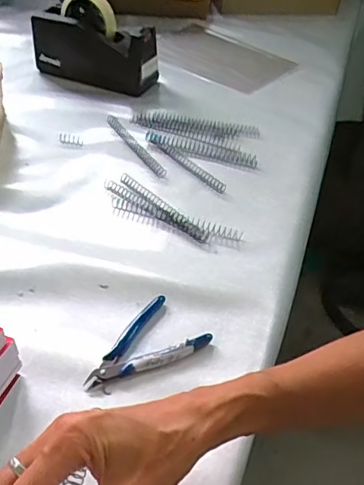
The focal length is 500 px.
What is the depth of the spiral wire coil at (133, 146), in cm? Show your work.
Opposite edges: (107, 116), (164, 177)
True span across the view ~ 11.7 cm
Span in pixels = sqrt((164 - 107)**2 + (177 - 116)**2) = 83 px
Depth = focal length * true span / span in pixels = 500 * 11.7 / 83 = 70.5 cm
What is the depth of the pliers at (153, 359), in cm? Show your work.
Opposite edges: (164, 300), (84, 386)
True span across the view ~ 10.5 cm
Span in pixels = sqrt((164 - 84)**2 + (386 - 300)**2) = 117 px
Depth = focal length * true span / span in pixels = 500 * 10.5 / 117 = 44.9 cm
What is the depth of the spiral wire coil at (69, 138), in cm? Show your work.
Opposite edges: (58, 138), (83, 141)
True span across the view ~ 3.6 cm
Span in pixels = sqrt((83 - 58)**2 + (141 - 138)**2) = 25 px
Depth = focal length * true span / span in pixels = 500 * 3.6 / 25 = 72.0 cm
